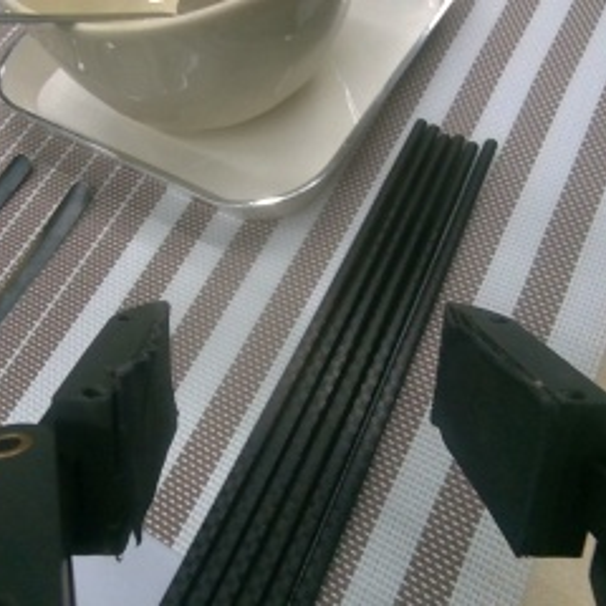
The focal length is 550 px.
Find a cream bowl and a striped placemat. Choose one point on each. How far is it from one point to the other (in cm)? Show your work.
Cream bowl: at (193, 69), depth ≈ 15.4 cm
Striped placemat: at (556, 77), depth ≈ 19.8 cm
Difference across the image ≈ 12.9 cm
Depth difference = 19.8 − 15.4 = 4.4 cm
Straight-line distance = √(difference across the image² + depth difference²) = √(12.9² + 4.4²) = 13.6 cm
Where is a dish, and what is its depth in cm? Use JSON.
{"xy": [261, 165], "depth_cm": 19.7}
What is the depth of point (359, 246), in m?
0.176
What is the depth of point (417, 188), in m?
0.182
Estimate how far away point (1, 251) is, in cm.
20.4
